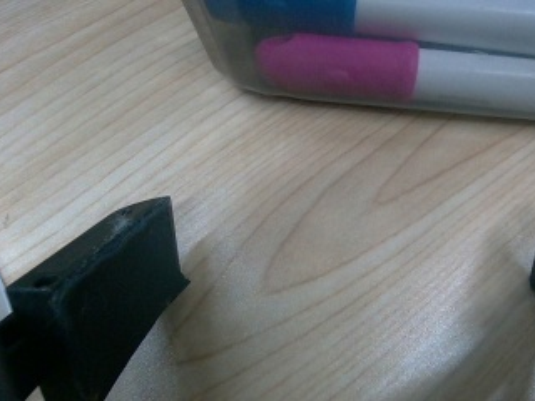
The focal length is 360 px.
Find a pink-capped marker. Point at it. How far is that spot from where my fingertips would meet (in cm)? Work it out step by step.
Where the fingertips would meet: at (352, 224), depth ≈ 11.4 cm
Pink-capped marker: at (311, 64), depth ≈ 10.5 cm
Ahead = object depth − fingertip depth = 10.5 − 11.4 = -0.9 cm
Right of the fingertips ≈ -1.2 cm
Down from the fingertips ≈ -4.7 cm
Total distance = √(ahead² + right² + down²) = √((-0.9)² + (-1.2)² + (-4.7)²) = 4.9 cm
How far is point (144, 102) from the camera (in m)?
0.122
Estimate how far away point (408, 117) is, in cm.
12.1
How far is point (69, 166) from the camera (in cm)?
11.2
